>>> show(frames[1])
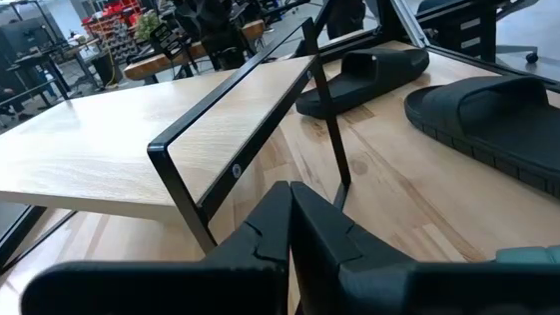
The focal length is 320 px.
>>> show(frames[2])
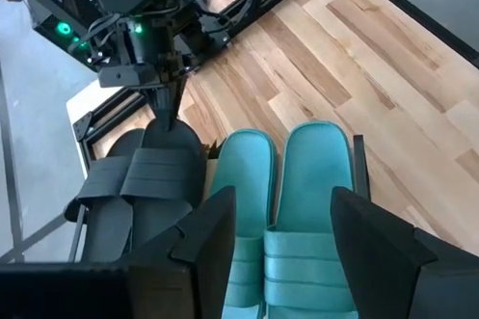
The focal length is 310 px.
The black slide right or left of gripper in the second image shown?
Left
